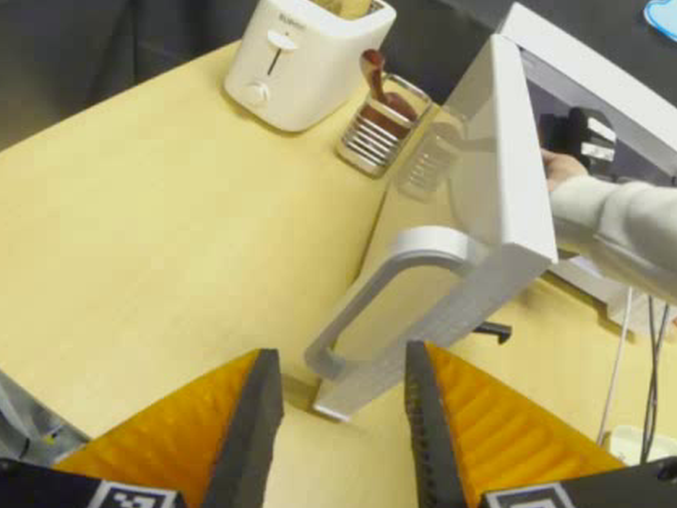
Guess how far the spot at (150, 38) is from the lens. Answer in a sentence.
It's roughly 979 millimetres from the lens.
camera to the spot at (77, 275) distance pls
Tell me briefly.
Around 372 millimetres.
The spot at (273, 90) farther than the spot at (310, 301) by? Tell me briefly.
Around 113 millimetres, I think.
Guess how far the spot at (523, 432) is from the lens. Tell me briefly.
Estimated at 111 millimetres.
Checking: how far is the spot at (210, 236) from my camera right now? Tell me briefly.
Close to 467 millimetres.
What's the z-distance of the spot at (408, 103) from the camera? Answer in a sentence.
The depth is 605 millimetres.
What is the true 3D distance from the spot at (210, 236) to the spot at (310, 301)? Answer in a sentence.
My estimate is 113 millimetres.
